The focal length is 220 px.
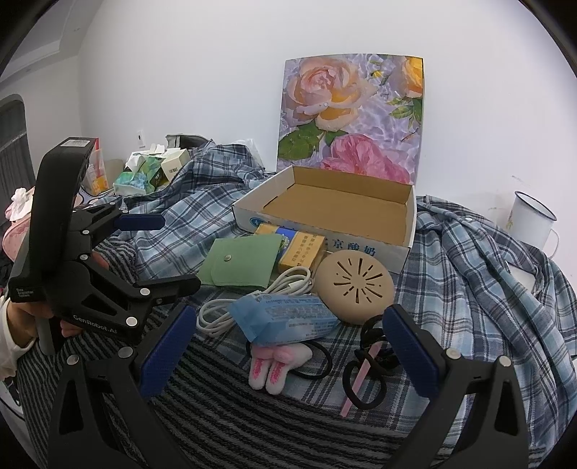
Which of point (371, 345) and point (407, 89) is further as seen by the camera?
point (407, 89)

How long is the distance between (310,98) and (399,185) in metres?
0.252

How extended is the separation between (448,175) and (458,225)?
0.601 feet

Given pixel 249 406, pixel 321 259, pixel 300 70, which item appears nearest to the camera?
pixel 249 406

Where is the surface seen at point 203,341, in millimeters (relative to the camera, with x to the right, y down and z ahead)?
(-77, 90, 176)

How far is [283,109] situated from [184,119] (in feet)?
1.434

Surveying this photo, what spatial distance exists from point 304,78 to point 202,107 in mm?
372

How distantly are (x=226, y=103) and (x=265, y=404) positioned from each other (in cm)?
67.1

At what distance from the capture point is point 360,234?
0.971 feet

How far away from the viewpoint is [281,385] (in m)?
0.126

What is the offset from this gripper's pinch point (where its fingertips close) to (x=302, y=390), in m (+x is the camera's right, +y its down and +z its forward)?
(0.009, 0.074, 0.009)

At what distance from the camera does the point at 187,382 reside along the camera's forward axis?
131 millimetres

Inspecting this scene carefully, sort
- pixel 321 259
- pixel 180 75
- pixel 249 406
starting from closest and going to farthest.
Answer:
pixel 249 406 < pixel 321 259 < pixel 180 75

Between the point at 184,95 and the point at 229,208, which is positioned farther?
the point at 184,95

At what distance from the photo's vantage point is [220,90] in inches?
20.24

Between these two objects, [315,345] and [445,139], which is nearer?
[315,345]

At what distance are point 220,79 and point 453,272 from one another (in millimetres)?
703

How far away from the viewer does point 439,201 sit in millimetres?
331

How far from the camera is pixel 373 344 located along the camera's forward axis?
0.152 metres

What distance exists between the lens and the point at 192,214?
0.373 metres

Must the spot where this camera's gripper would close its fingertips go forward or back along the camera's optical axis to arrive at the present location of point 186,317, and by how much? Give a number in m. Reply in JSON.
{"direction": "back", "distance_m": 0.037}

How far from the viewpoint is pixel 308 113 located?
0.403 meters

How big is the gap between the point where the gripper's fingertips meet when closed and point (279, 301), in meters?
0.026

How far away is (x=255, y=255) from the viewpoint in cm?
23.4

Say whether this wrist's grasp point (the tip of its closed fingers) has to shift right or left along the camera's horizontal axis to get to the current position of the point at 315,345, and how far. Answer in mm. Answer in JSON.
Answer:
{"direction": "right", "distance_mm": 21}

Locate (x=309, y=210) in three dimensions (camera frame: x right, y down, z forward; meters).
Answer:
(0.034, -0.050, 0.357)

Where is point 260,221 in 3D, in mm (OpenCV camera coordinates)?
(-38, -27, 294)
